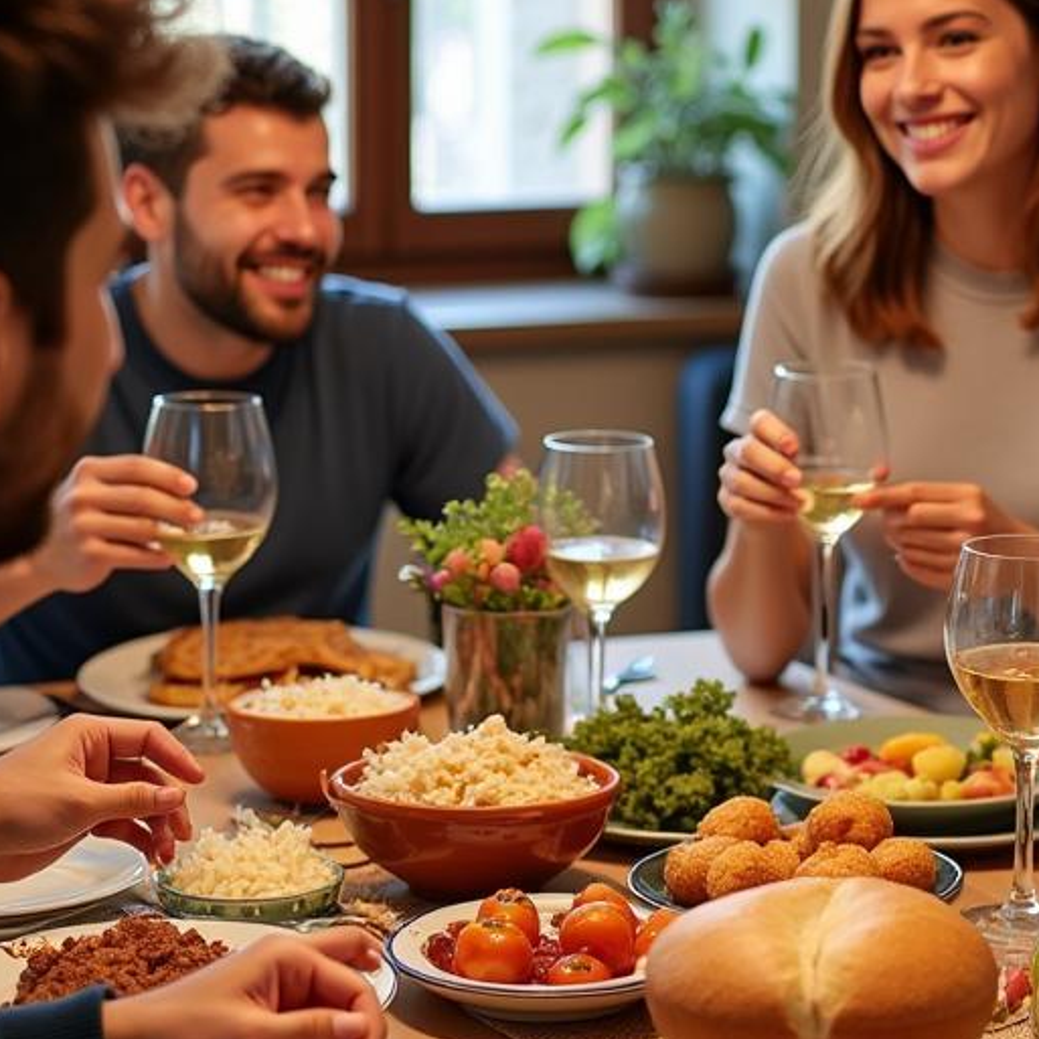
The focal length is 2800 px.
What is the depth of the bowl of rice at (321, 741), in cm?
211.5
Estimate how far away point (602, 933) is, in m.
1.675
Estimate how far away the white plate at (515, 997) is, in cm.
164.6
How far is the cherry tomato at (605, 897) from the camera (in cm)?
172.9
